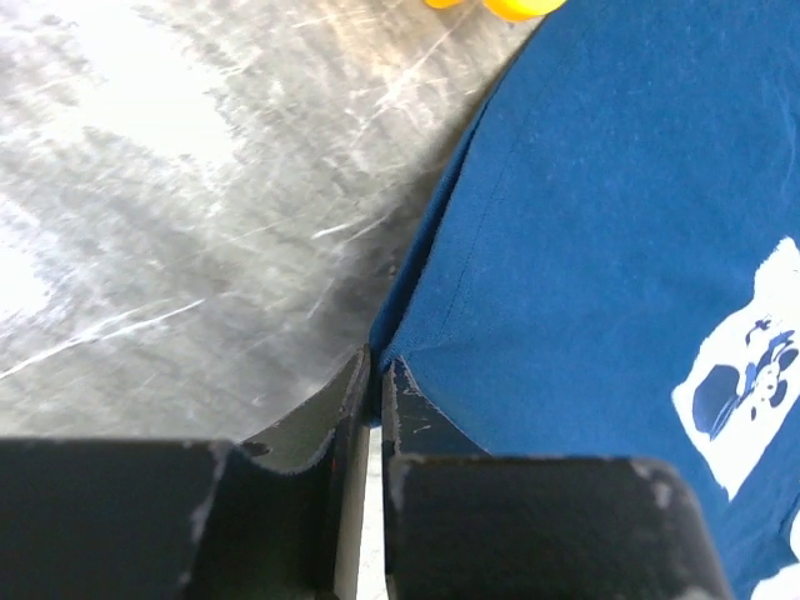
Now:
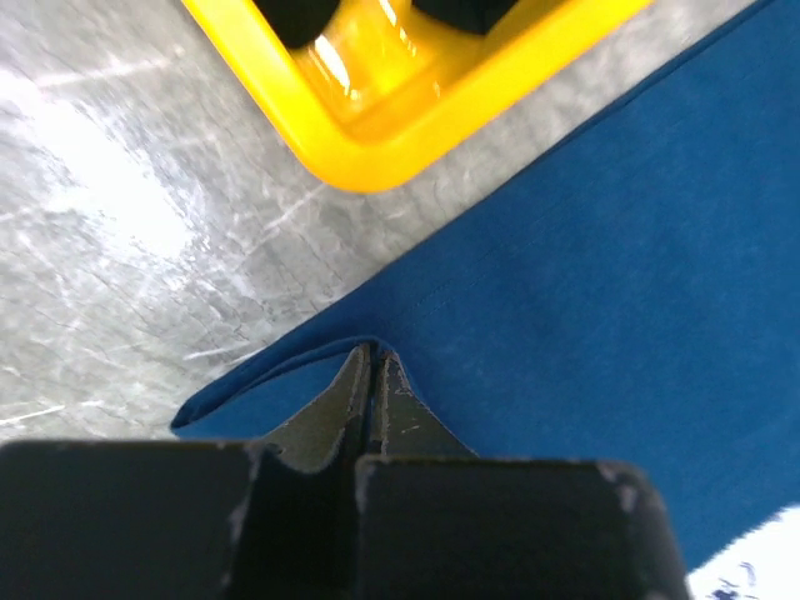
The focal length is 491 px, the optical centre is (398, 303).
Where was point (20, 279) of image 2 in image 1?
[164, 163]
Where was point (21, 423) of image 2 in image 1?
[164, 322]
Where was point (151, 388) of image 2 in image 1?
[284, 271]
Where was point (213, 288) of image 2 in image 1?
[335, 164]
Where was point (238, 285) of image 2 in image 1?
[356, 160]
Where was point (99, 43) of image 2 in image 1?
out of view
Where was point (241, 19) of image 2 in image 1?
out of view
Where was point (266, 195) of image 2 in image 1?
[377, 73]
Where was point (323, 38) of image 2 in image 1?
out of view
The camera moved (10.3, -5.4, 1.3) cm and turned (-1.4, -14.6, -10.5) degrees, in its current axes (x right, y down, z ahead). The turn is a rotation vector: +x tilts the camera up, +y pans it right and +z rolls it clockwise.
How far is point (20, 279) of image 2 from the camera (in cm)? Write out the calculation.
In image 1: (164, 163)
Lens distortion: small
Corrected for the turn = (164, 163) rotated by (1.4, 14.6, 10.5) degrees = (329, 134)
Parallax in x = 329 - 20 = 309 px
Pixels from centre = 329 - 398 = -69 px
Depth = (focal length * move right - pixels from centre * move ahead) / parallax = (491 * 10.3 - (-69) * 1.3) / 309 = (5057.3 - (-89.7)) / 309 = 5147 / 309 = 16.7 cm
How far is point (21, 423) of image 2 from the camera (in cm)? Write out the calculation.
In image 1: (164, 322)
Lens distortion: small
Corrected for the turn = (164, 322) rotated by (1.4, 14.6, 10.5) degrees = (304, 280)
Parallax in x = 304 - 21 = 283 px
Pixels from centre = 304 - 398 = -94 px
Depth = (focal length * move right - pixels from centre * move ahead) / parallax = (491 * 10.3 - (-94) * 1.3) / 283 = (5057.3 - (-122.2)) / 283 = 5179.5 / 283 = 18.3 cm
